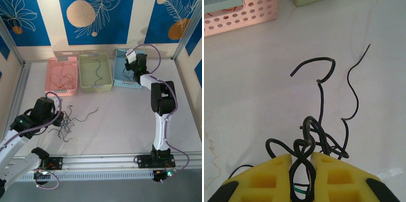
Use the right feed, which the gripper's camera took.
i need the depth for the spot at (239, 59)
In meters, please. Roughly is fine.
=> Approximately 0.29 meters.
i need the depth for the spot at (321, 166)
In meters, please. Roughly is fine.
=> Approximately 0.07 meters.
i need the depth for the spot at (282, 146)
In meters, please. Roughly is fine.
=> Approximately 0.27 meters.
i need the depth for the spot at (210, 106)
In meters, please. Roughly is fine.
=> Approximately 0.27 meters.
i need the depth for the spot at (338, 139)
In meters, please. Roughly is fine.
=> Approximately 0.28 meters.
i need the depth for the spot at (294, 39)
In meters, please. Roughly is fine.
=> Approximately 0.31 meters.
